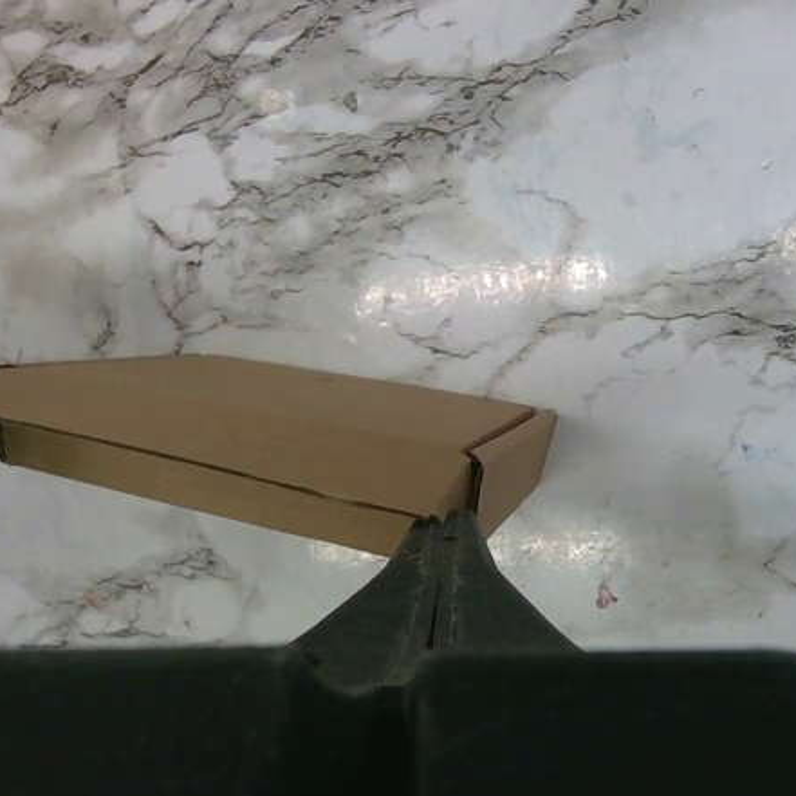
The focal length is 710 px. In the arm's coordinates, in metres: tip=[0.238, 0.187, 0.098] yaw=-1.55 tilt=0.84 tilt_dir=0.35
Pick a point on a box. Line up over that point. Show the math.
Box: at (305, 452)
Where the gripper would land: (513, 494)
Error right in the image: about -0.040 m
Error up in the image: about 0.014 m
Image right, in the arm's axes = (cos(yaw), sin(yaw)) = (cos(-1.55), sin(-1.55)) = (0.021, -1.000)
Image up, in the arm's axes = (-sin(yaw), cos(yaw)) = (1.000, 0.021)
Move = error right * image right + error up * image up = -0.040 * (0.021, -1.000) + 0.014 * (1.000, 0.021) = (0.013, 0.040) m
Goal = tip + move = (0.238, 0.187) + (0.013, 0.040) = (0.251, 0.227) m
Distance to move = sqrt(0.013^2 + 0.040^2) = 0.042 m
Lined up before the move (within 0.02 m)? 0.042 >= 0.02, so no
